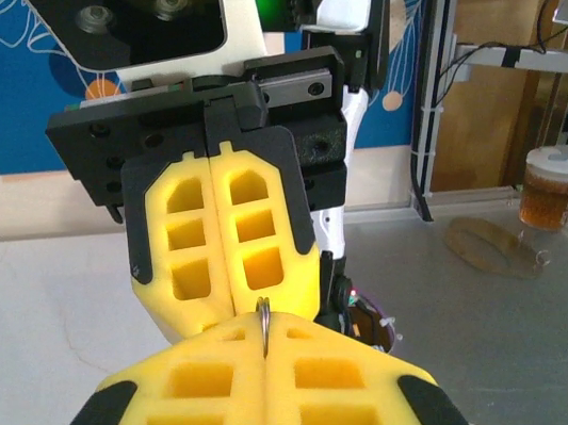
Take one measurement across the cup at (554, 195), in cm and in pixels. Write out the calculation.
Physical span: about 14.6 cm
Edges: (549, 230), (562, 146)
Apparent span = sqrt((562 - 549)^2 + (230 - 146)^2) = 85 px
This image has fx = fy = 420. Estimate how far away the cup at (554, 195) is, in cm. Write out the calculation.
Distance = focal length * physical span / apparent span = 420 * 14.6 / 85 = 72.1 cm
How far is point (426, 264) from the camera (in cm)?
66.8
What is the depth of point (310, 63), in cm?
14.5
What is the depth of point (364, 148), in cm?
78.0
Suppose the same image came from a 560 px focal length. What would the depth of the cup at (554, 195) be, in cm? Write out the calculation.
Distance = focal length * physical span / apparent span = 560 * 14.6 / 85 = 96.2 cm
